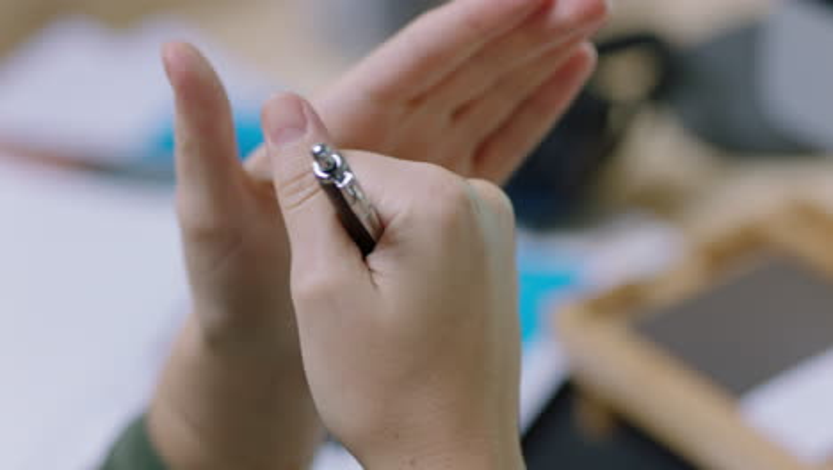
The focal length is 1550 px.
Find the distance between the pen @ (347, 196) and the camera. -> Its depth is about 48.1 centimeters.
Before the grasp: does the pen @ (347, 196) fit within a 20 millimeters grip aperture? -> Yes
